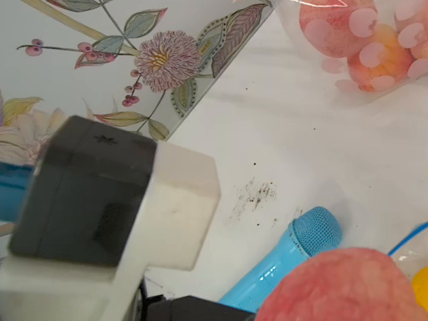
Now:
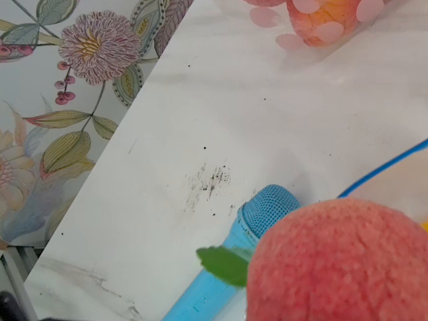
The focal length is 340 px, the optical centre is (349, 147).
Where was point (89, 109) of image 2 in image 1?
[148, 113]
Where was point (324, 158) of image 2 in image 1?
[364, 189]
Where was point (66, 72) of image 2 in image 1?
[136, 79]
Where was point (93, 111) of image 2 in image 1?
[150, 115]
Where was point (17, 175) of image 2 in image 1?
hidden
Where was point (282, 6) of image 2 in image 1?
[346, 58]
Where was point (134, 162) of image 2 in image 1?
hidden
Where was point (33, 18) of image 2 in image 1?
[120, 32]
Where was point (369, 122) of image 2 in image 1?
[408, 163]
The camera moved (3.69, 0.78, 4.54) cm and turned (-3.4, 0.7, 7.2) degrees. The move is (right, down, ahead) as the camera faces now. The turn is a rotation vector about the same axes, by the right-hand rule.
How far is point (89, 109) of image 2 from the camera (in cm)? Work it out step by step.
Same point in image 1: (148, 113)
Lens distortion: small
Corrected for the turn = (148, 113) rotated by (3.4, -0.7, -7.2) degrees = (137, 118)
Disparity in x = 137 - 89 = 48 px
Pixels from centre = 137 - 349 = -212 px
Depth = (focal length * move right - pixels from centre * move ahead) / disparity = (340 * 3.69 - (-212) * 4.54) / 48 = (1254.6 - (-962.48)) / 48 = 2217.08 / 48 = 46.2 cm
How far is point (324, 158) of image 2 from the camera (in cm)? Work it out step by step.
Same point in image 1: (364, 189)
Lens distortion: small
Corrected for the turn = (364, 189) rotated by (3.4, -0.7, -7.2) degrees = (364, 167)
Disparity in x = 364 - 324 = 40 px
Pixels from centre = 364 - 349 = 15 px
Depth = (focal length * move right - pixels from centre * move ahead) / disparity = (340 * 3.69 - 15 * 4.54) / 40 = (1254.6 - 68.1) / 40 = 1186.5 / 40 = 29.7 cm
